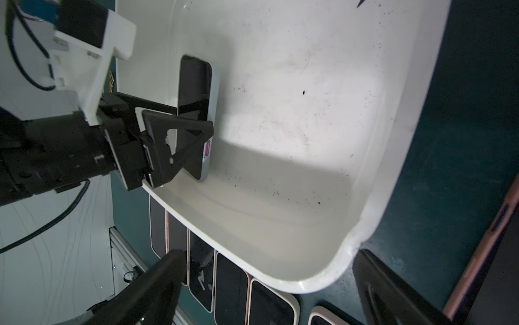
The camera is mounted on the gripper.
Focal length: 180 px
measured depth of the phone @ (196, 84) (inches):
9.0
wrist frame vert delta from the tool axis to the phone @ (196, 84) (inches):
up by 2.5
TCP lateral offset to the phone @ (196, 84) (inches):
left by 3.4
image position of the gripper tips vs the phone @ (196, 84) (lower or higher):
lower
